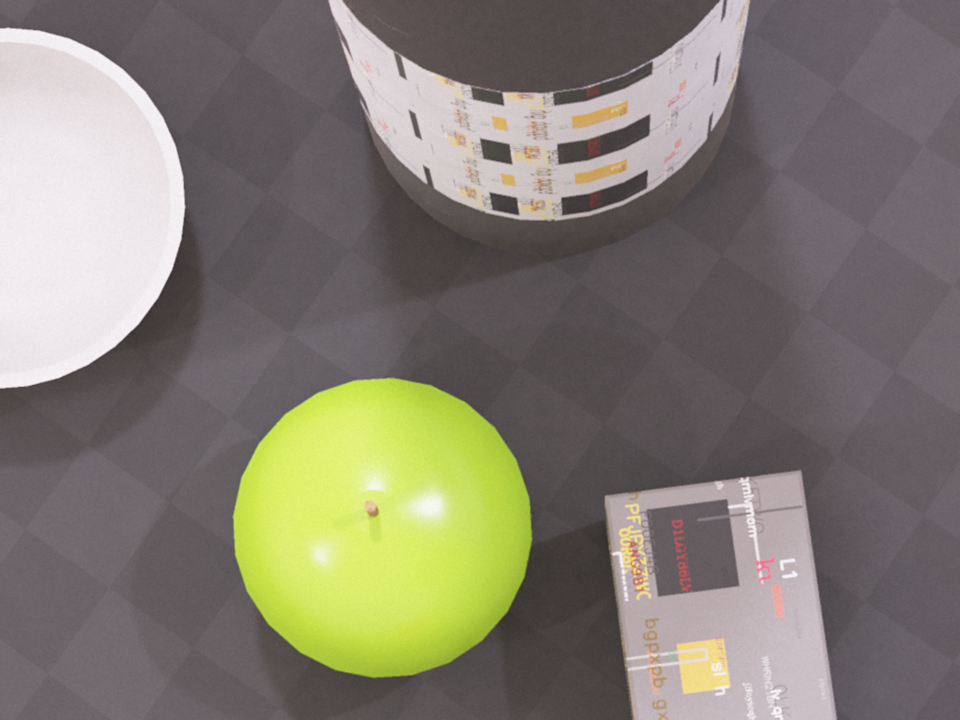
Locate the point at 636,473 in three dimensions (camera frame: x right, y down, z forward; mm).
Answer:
(36, 26, 757)

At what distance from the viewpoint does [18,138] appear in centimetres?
77.1

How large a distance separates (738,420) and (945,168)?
0.076 metres

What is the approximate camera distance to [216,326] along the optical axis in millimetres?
766

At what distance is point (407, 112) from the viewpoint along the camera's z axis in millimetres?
664

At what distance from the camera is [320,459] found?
27.66 inches

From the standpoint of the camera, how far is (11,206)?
0.769 metres

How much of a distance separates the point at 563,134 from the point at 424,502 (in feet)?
0.310

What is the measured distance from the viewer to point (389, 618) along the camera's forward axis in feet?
2.297

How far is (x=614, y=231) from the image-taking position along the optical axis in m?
0.753

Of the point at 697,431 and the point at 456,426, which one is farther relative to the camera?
the point at 697,431

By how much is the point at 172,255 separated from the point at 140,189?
2.8 cm

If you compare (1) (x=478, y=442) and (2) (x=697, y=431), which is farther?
(2) (x=697, y=431)

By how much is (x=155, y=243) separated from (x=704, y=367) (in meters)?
0.129

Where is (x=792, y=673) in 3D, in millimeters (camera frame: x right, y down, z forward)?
(67, 67, 704)

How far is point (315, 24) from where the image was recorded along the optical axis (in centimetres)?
77.7

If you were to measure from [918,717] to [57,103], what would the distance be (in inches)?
9.53

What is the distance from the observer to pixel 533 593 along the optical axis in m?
0.753

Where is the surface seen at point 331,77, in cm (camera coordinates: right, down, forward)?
(-3.5, -6.6, 77.5)
